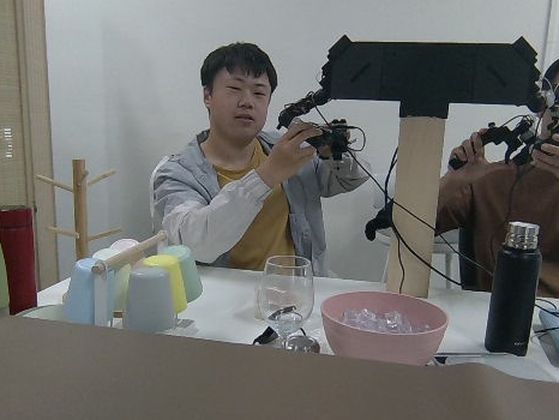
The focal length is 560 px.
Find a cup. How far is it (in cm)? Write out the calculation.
Pixel: (149, 310)
Edge pixels: (126, 299), (172, 299)
Span in the image = 172 - 126 = 46 px
Real span ≈ 6.4 cm
Depth = focal length × real span / span in the image = 560 × 6.4 / 46 = 77.9 cm
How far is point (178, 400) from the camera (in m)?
0.57
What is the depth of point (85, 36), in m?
2.59
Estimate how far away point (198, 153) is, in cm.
152.6
